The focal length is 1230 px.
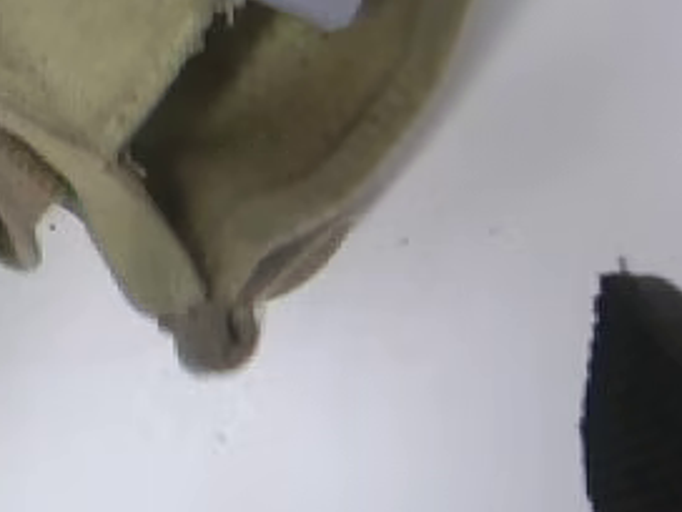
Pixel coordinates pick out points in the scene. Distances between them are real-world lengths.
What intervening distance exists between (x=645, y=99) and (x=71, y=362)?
18.2 cm

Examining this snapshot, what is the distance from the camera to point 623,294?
0.114m

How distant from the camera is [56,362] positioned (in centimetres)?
36.6

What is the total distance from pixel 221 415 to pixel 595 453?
9.81 inches

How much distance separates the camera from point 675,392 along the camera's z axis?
10.1 cm

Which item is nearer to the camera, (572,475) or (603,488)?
(603,488)

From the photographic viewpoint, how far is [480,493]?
357 mm

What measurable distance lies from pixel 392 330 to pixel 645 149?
0.087 m

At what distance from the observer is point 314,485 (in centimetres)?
36.1

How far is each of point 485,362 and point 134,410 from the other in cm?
10.3

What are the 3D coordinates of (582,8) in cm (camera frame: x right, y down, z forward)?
(6.8, -6.9, 34.2)

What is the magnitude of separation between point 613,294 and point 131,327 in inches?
10.34

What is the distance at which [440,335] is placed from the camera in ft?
1.162

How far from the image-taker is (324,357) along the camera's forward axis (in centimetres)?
35.8

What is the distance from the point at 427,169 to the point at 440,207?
1.1 centimetres

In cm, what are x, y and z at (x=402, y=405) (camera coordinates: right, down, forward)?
(1.7, 4.2, 35.7)

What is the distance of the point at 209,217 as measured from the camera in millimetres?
275

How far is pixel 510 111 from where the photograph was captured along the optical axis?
13.66 inches

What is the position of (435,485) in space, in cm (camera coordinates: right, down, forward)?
(2.6, 6.4, 35.8)

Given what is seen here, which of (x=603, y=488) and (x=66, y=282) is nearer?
(x=603, y=488)
